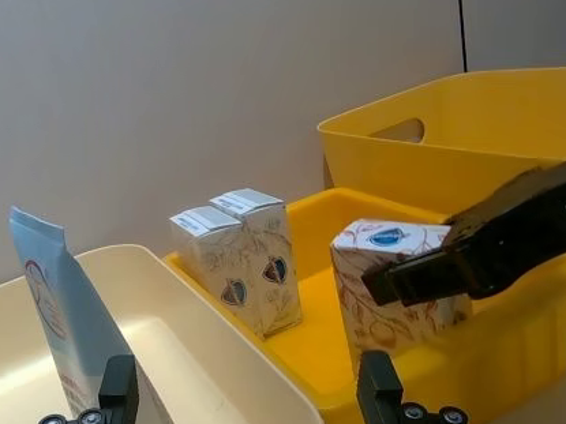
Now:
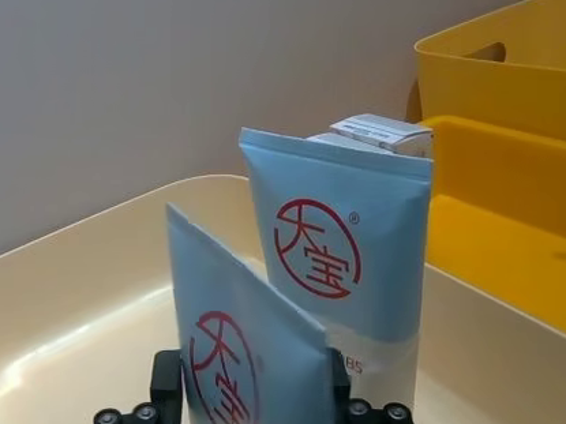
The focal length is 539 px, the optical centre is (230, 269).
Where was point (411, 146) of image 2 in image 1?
[263, 216]
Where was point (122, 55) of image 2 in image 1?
[30, 147]
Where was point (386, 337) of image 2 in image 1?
[90, 374]
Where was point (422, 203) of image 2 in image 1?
[68, 263]
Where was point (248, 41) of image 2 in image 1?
[148, 130]
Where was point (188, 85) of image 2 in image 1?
[94, 169]
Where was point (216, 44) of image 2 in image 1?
[117, 134]
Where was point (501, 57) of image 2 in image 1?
[421, 131]
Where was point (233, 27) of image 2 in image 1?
[133, 120]
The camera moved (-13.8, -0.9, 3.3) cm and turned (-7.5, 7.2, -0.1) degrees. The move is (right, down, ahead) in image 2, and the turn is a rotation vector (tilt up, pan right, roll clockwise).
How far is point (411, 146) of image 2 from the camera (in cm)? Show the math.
Same point in image 1: (263, 216)
Lens distortion: small
Without the rotation = (263, 216) rotated by (7.5, -7.2, 0.1) degrees = (195, 143)
Parallax in x = 195 - 411 = -216 px
Pixels from centre = 195 - 230 = -35 px
Depth = (focal length * move right - pixels from centre * move ahead) / parallax = (539 * (-13.8) - (-35) * 3.3) / (-216) = (-7438.2 - (-115.5)) / (-216) = -7322.7 / (-216) = 33.9 cm
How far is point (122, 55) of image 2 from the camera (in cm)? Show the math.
Same point in image 1: (30, 147)
Lens distortion: small
Without the rotation = (30, 147) rotated by (7.5, -7.2, 0.1) degrees = (-61, 60)
Parallax in x = -61 - 122 = -183 px
Pixels from centre = -61 - 230 = -291 px
Depth = (focal length * move right - pixels from centre * move ahead) / parallax = (539 * (-13.8) - (-291) * 3.3) / (-183) = (-7438.2 - (-960.3)) / (-183) = -6477.9 / (-183) = 35.4 cm
